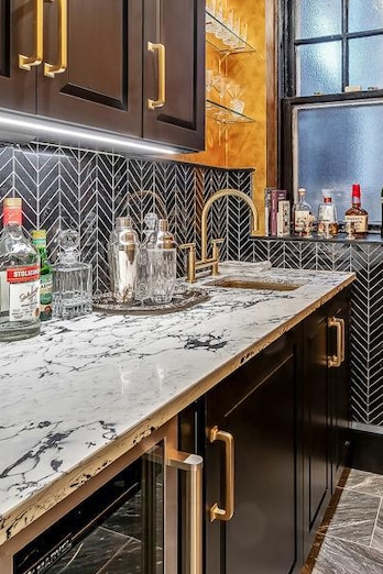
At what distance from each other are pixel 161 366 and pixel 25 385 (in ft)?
0.78

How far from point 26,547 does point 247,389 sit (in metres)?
0.58

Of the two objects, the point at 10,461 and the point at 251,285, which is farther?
the point at 251,285

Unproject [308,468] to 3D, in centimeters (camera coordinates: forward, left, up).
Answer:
(162, -39, -58)

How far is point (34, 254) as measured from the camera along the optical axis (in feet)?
4.26

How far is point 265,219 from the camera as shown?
2473 mm

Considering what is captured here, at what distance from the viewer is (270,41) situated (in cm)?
237

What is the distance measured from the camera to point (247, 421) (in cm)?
113

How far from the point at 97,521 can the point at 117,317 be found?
28.9 inches

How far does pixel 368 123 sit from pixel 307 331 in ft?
4.54

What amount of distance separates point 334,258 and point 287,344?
1.06 meters

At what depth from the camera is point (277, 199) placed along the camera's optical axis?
96.3 inches

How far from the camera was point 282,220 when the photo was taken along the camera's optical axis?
2.44m

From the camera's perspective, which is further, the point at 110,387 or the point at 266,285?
the point at 266,285

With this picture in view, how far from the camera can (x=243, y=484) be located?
114 centimetres

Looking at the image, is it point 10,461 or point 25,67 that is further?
point 25,67

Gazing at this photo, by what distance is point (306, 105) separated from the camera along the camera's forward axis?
2464 mm

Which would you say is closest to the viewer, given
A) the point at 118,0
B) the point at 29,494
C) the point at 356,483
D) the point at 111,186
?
the point at 29,494

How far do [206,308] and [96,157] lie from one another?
649mm

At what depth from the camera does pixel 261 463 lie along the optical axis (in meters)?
1.23

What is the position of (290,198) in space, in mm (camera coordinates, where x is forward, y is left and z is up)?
(2587, -549, 497)

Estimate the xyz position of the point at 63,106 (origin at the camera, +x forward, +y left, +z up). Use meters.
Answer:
(1.06, 0.28, 0.40)

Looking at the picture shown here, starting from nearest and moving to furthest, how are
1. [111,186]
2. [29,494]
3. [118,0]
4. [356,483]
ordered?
[29,494], [118,0], [111,186], [356,483]
